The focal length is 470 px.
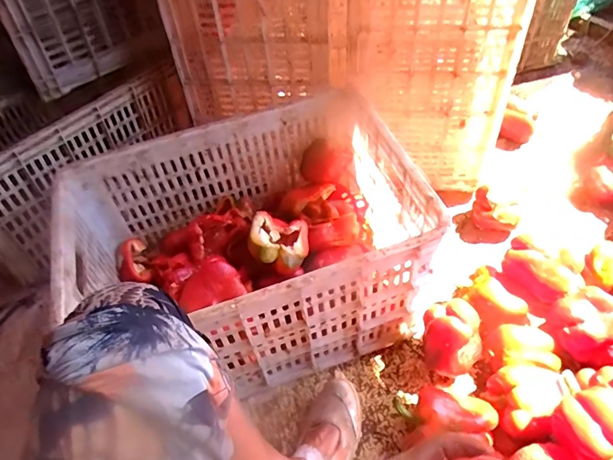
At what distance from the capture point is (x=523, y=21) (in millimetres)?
745

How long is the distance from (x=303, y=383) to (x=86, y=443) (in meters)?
0.437

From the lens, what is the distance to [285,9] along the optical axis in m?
0.756

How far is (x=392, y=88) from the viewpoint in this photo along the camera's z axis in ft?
2.833

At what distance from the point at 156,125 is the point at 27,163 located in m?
0.301

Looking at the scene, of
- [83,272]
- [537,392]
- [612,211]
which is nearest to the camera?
[537,392]

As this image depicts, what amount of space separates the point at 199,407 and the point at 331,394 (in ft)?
1.102

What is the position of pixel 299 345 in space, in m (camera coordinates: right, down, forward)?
(-0.010, 0.174, 0.705)

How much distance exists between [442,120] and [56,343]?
774 millimetres

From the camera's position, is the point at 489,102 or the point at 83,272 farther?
the point at 489,102

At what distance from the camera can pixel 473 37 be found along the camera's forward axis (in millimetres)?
789

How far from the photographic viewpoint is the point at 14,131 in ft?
3.080

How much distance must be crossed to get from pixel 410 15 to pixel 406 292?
448 millimetres

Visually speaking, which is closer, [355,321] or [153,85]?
[355,321]

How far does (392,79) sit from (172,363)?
65.0 cm

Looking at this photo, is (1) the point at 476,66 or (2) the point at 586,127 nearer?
(1) the point at 476,66

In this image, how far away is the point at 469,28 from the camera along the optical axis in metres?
0.775

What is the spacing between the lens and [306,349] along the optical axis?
0.717 meters

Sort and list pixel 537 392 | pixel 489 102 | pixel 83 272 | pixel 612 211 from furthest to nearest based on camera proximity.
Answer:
pixel 612 211, pixel 489 102, pixel 83 272, pixel 537 392

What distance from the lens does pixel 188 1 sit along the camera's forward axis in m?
0.788

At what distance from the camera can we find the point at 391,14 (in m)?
0.765

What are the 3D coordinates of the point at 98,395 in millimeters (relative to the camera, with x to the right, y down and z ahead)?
(-172, 137, 386)

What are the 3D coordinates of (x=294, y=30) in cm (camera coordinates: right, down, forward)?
(-2.0, -33.5, 78.2)
